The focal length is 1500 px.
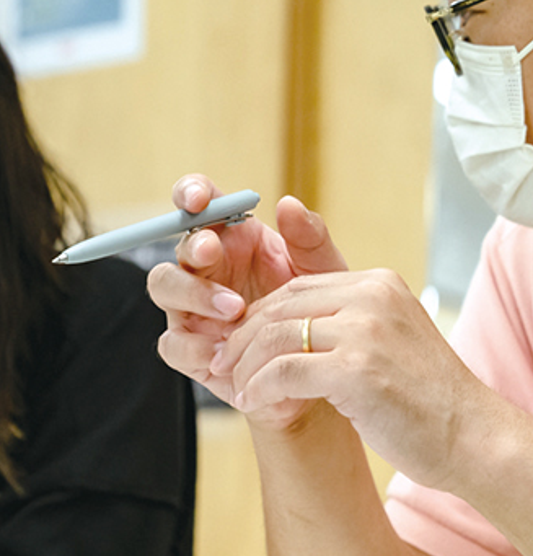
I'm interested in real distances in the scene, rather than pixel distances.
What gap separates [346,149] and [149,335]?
0.98m

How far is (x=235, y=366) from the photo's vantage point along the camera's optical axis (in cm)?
98

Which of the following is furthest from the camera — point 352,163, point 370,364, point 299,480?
point 352,163

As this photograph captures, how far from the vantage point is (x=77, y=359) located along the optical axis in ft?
4.72

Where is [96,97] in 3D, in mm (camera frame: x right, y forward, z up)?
(-298, 2625, 319)

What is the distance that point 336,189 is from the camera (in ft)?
7.80

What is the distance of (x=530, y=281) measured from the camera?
124 cm

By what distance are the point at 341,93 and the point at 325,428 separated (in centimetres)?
134

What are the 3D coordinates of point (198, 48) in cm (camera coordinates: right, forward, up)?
(-12, 251, 39)

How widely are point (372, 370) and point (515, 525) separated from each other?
13cm

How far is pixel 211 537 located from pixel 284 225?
57.7 inches

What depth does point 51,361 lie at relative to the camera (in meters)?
1.45

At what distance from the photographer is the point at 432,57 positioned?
2.26 m

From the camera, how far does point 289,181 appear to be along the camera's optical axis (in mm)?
2403

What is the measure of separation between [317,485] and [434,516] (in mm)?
159

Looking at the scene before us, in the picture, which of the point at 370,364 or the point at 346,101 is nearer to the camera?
the point at 370,364

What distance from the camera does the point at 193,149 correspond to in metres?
2.51

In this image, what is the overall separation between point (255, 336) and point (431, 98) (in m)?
1.39

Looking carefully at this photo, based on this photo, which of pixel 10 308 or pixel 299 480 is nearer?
pixel 299 480

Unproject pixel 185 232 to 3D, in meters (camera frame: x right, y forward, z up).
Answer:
(-0.06, 1.04, 0.03)

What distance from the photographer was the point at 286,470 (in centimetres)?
111

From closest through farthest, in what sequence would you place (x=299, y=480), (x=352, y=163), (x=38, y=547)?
(x=299, y=480) < (x=38, y=547) < (x=352, y=163)
